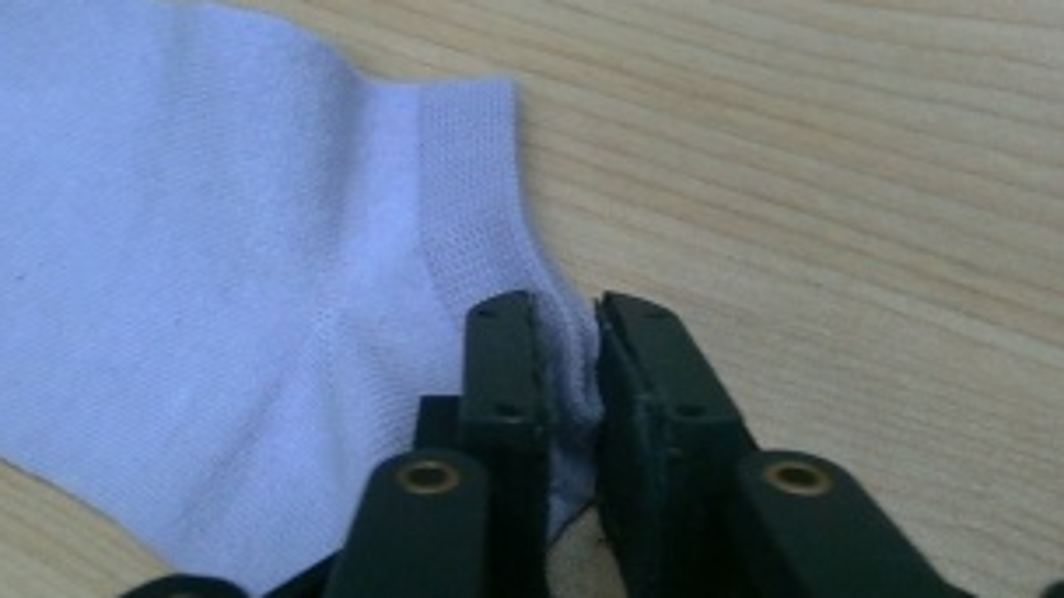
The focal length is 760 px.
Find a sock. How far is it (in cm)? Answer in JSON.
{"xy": [138, 239], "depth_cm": 12.8}
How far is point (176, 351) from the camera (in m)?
0.119
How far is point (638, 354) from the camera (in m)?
0.081
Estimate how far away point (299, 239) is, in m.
0.122
